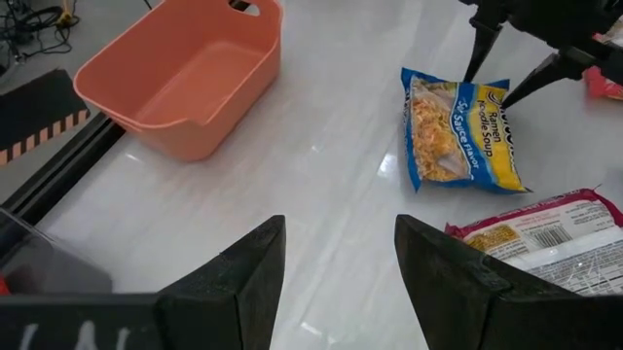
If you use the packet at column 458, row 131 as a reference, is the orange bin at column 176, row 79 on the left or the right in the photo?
left
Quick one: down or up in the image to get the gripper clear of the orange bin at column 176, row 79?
down
